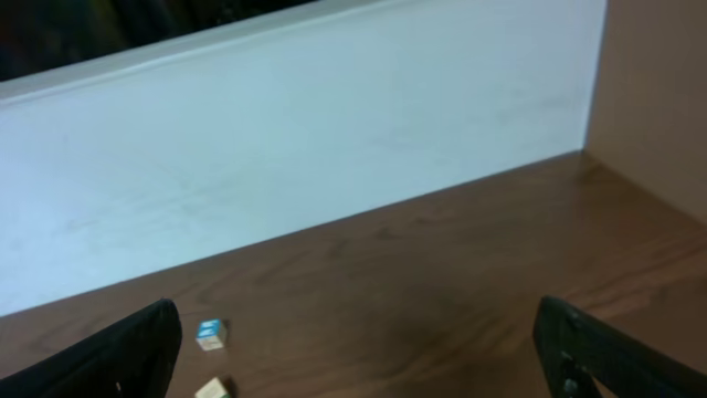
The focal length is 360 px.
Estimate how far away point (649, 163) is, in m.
0.60
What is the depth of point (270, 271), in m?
0.63
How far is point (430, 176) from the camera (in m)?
0.70
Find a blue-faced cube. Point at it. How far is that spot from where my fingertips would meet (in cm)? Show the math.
Where the fingertips would meet: pixel (349, 329), depth: about 9.5 cm
Blue-faced cube: pixel (212, 327), depth: about 51.2 cm
Ahead = object depth - fingertip depth = 51.2 - 9.5 = 41.7 cm
Right of the fingertips: about -19.7 cm
Down from the fingertips: about 15.2 cm
Distance = sqrt(ahead^2 + right^2 + down^2) = sqrt(41.7^2 + (-19.7)^2 + 15.2^2) = 48.6 cm
